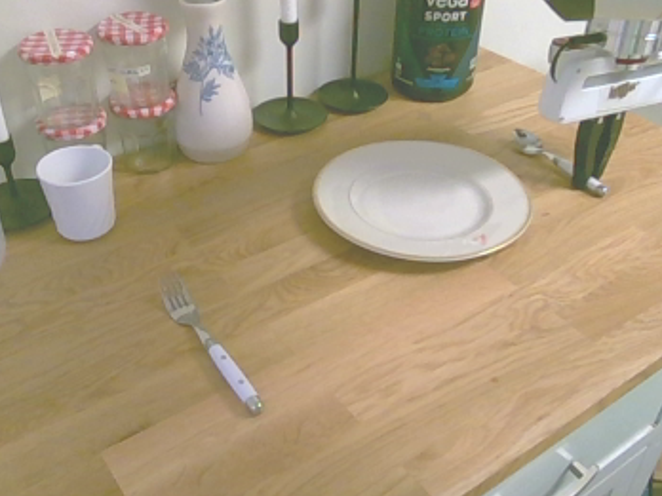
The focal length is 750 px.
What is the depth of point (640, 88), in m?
0.880
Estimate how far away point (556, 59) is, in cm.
81.6
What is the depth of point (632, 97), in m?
0.881
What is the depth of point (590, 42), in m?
0.825
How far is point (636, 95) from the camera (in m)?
0.883
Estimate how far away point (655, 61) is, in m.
0.876
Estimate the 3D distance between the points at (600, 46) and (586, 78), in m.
0.037
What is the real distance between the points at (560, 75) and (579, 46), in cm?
3.8
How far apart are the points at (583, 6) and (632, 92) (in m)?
0.212
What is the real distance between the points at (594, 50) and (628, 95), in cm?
8.0
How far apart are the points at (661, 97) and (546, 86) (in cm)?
17.7
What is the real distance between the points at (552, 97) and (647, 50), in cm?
11.1
